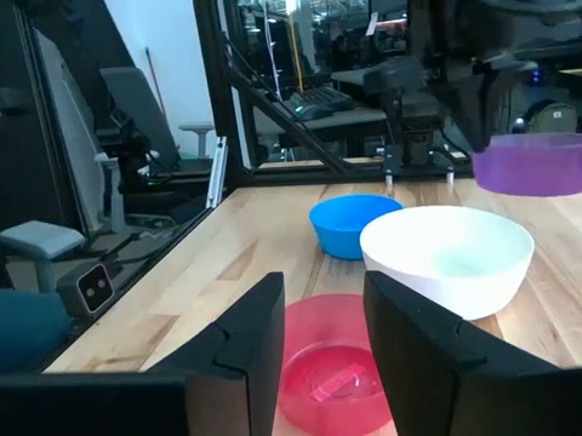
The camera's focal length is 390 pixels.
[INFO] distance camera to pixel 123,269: 51.9 centimetres
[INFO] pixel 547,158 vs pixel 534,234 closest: Pixel 547,158
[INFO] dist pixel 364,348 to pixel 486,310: 11.3 centimetres
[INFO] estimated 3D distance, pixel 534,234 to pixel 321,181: 39.4 centimetres
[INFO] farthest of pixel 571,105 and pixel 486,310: Pixel 571,105
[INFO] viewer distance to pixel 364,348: 33.5 centimetres
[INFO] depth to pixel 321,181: 79.1 centimetres
